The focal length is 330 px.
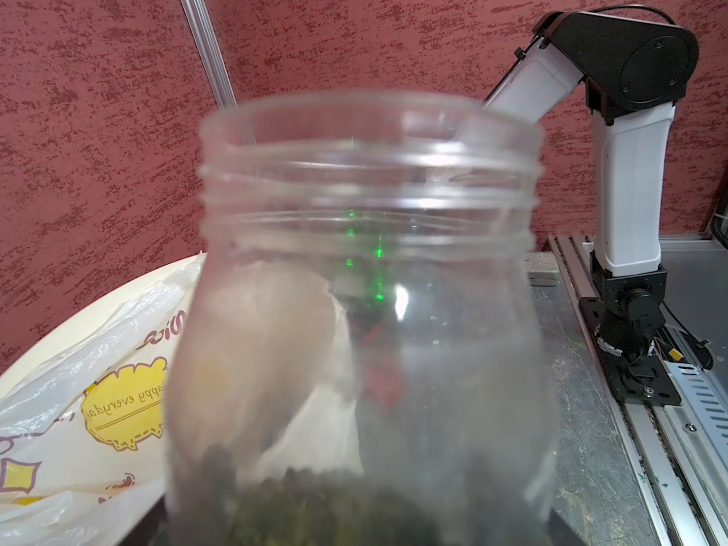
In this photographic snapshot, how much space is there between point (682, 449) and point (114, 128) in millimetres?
909

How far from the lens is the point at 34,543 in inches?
5.89

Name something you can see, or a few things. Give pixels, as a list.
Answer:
- moldy tea leaves (325, 516)

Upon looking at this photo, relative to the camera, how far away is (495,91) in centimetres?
37.5

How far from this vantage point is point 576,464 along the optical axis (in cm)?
41.7

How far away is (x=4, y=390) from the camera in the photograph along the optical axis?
0.219 meters

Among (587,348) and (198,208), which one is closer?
(587,348)

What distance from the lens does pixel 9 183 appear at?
0.393 m

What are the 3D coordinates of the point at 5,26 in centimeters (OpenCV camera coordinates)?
(-45.3, -29.3, 38.6)

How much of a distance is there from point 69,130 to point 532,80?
61.8cm

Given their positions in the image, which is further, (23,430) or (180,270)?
(180,270)

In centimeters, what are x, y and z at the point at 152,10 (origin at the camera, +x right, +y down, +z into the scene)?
(-39.9, -46.2, 59.1)

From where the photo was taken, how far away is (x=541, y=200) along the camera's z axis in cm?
76.1

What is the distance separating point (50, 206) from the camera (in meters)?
0.437

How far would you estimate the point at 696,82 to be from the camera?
1.972 ft

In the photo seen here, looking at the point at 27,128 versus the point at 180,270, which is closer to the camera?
the point at 180,270

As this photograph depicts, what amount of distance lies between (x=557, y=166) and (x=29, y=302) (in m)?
0.941

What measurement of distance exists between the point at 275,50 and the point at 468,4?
0.397m
